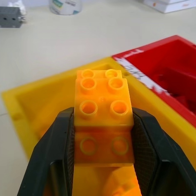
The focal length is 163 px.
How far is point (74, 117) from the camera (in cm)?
8.9
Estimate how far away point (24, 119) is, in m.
0.12
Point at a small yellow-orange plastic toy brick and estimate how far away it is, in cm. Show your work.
Pixel: (104, 112)
Opposite edges: (74, 118), (132, 117)
Size in pixels = sqrt((132 - 74)^2 + (118 - 117)^2) = 58 px
Real size: about 3.2 cm
Distance from the camera = focal length * real size / size in pixels = 163 * 3.2 / 58 = 9.0 cm
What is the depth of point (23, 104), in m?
0.15
